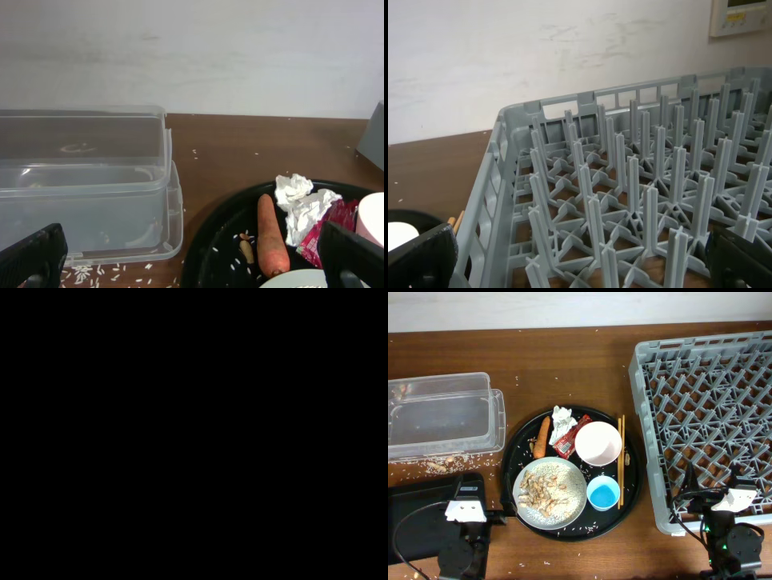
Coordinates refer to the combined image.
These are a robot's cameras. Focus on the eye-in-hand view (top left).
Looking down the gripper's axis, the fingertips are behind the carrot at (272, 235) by 0.138 metres.
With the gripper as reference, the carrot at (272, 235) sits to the right.
